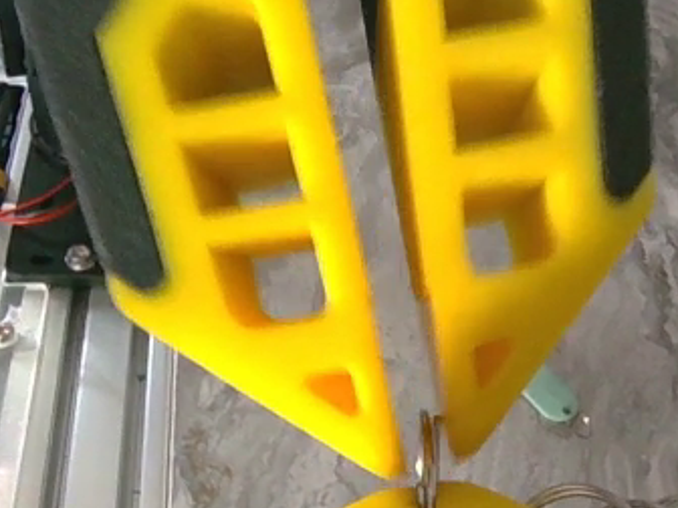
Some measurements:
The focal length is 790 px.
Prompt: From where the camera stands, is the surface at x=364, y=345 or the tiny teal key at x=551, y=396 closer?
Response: The surface at x=364, y=345.

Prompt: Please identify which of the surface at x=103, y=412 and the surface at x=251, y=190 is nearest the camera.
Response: The surface at x=251, y=190.

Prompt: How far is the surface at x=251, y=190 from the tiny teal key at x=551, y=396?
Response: 32.7 cm.

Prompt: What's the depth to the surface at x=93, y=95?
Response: 7.9 cm.

